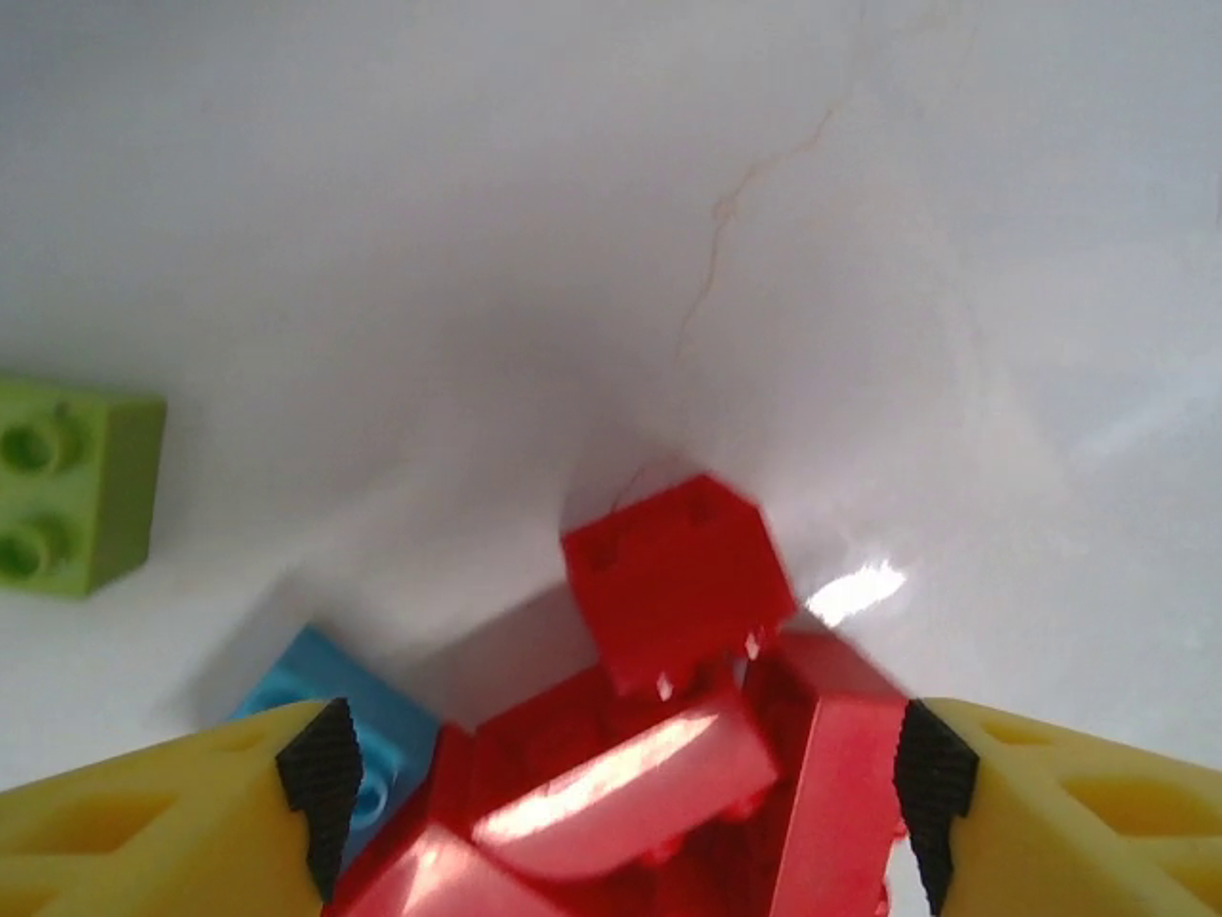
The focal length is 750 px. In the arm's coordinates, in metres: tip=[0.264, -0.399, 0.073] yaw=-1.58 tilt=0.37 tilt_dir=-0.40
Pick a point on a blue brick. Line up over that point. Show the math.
Blue brick: pixel (390, 721)
Spot straight below the gripper: (601, 667)
Gap right in the picture ≈ -0.036 m
Gap up in the picture ≈ -0.015 m
Picture right, in the arm's axes = (cos(yaw), sin(yaw)) = (cos(-1.58), sin(-1.58)) = (-0.009, -1.000)
Picture up, in the arm's axes = (-sin(yaw), cos(yaw)) = (1.000, -0.009)
Move = gap right * picture right + gap up * picture up = -0.036 * (-0.009, -1.000) + (-0.015) * (1.000, -0.009) = (-0.015, 0.036) m
Goal = tip + move = (0.264, -0.399) + (-0.015, 0.036) = (0.249, -0.363) m
Distance to move = sqrt((-0.015)^2 + 0.036^2) = 0.039 m
Lined up before the move (within 0.02 m)? 0.039 >= 0.02, so no
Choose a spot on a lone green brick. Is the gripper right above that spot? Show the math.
Lone green brick: pixel (67, 482)
Spot straight below the gripper: (601, 667)
Gap right in the picture ≈ -0.080 m
Gap up in the picture ≈ 0.030 m
Picture right, in the arm's axes = (cos(yaw), sin(yaw)) = (cos(-1.58), sin(-1.58)) = (-0.009, -1.000)
Picture up, in the arm's axes = (-sin(yaw), cos(yaw)) = (1.000, -0.009)
Move = gap right * picture right + gap up * picture up = -0.080 * (-0.009, -1.000) + 0.030 * (1.000, -0.009) = (0.031, 0.080) m
Goal = tip + move = (0.264, -0.399) + (0.031, 0.080) = (0.295, -0.319) m
Distance to move = sqrt(0.031^2 + 0.080^2) = 0.086 m
Lined up (within 0.02 m)? 0.086 >= 0.02, so no
